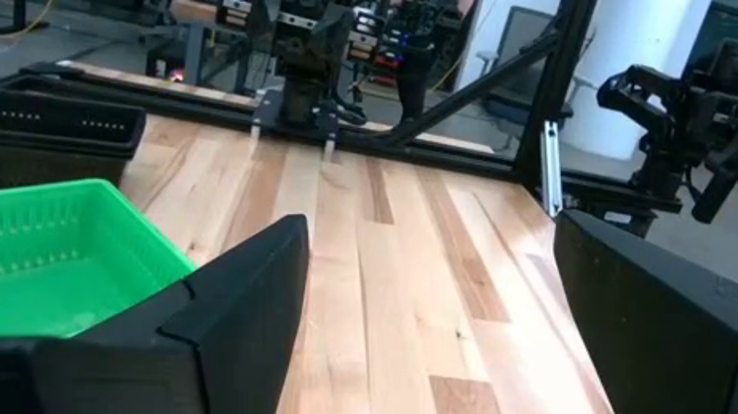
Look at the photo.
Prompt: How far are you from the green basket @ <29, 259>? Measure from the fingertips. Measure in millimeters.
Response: 343 mm

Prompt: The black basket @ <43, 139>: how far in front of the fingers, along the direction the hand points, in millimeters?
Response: 315 mm

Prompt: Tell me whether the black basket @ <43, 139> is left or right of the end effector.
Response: left

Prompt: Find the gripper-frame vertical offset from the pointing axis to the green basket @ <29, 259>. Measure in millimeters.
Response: 132 mm down

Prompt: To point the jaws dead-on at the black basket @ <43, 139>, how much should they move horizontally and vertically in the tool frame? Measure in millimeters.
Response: 301 mm left and 89 mm down

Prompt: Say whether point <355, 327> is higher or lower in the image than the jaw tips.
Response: lower

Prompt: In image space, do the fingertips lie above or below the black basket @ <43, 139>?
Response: below

